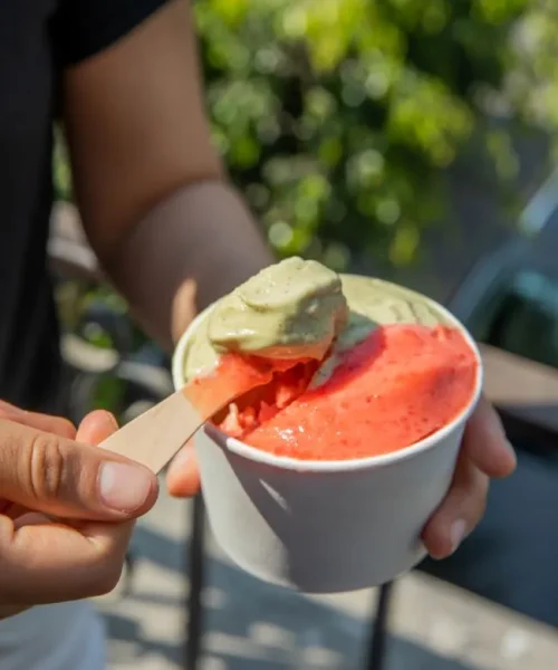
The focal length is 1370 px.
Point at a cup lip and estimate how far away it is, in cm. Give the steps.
Location: (346, 462)
Edge pixels: (176, 389), (473, 409)
Size in pixels = √((473 − 176)² + (409 − 389)²) = 298 px
Real size ≈ 9.0 cm
Distance = focal length × real size / size in pixels = 1370 × 9.0 / 298 = 41.4 cm
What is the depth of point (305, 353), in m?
0.425
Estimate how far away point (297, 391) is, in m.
0.433
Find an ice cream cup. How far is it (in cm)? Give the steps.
Location: (324, 501)
Edge pixels: (208, 506), (444, 495)
Size in pixels = √((444 − 208)² + (506 − 495)²) = 236 px
Real size ≈ 7.6 cm
Distance = focal length × real size / size in pixels = 1370 × 7.6 / 236 = 44.1 cm
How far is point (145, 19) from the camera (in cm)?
54.9
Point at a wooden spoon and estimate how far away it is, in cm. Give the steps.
Location: (191, 410)
Edge pixels: (115, 452), (298, 361)
Size in pixels = √((298 − 115)² + (452 − 361)²) = 204 px
Real size ≈ 6.1 cm
Distance = focal length × real size / size in pixels = 1370 × 6.1 / 204 = 41.0 cm
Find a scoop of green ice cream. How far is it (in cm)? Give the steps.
Location: (281, 313)
Edge pixels: (208, 332), (344, 296)
Size in pixels = √((344 − 208)² + (332 − 296)²) = 141 px
Real size ≈ 4.4 cm
Distance = focal length × real size / size in pixels = 1370 × 4.4 / 141 = 42.8 cm
